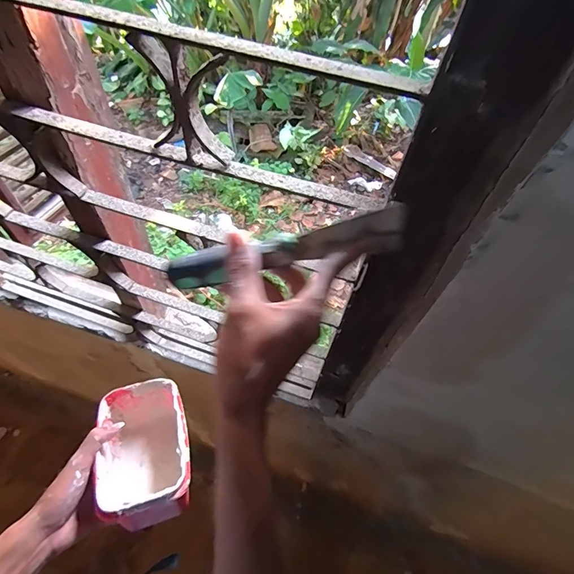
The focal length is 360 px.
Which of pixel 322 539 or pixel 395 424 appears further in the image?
pixel 322 539

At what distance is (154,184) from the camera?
8.534 feet

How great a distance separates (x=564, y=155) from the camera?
8.26 inches

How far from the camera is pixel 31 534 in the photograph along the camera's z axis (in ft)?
1.196

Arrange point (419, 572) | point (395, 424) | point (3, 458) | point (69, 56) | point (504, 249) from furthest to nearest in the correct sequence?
point (3, 458) > point (419, 572) > point (395, 424) > point (69, 56) > point (504, 249)

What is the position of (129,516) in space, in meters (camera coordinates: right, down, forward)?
(-0.167, 0.243, 0.381)

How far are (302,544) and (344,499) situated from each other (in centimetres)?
22.6

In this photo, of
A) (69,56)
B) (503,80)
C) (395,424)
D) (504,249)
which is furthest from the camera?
(395,424)

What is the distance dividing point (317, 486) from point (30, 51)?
1440mm

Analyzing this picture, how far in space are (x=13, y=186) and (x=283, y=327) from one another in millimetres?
859

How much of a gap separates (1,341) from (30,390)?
1.124 feet

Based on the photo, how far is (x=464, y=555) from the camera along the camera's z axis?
1254 mm

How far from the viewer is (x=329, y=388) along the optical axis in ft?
2.262

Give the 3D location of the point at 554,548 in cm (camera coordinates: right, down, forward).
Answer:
(93.7, 91.7, 126.1)

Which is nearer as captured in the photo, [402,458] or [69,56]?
[69,56]

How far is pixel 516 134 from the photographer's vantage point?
0.783ft

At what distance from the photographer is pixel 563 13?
7.35 inches

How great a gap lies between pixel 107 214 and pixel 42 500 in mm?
345

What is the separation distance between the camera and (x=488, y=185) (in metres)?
0.272

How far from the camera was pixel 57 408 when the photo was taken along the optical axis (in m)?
1.576

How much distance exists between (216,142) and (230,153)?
0.051ft

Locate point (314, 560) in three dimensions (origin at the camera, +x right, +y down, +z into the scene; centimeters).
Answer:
(9.9, 99.2, 130.6)

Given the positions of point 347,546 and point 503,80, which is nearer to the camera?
point 503,80
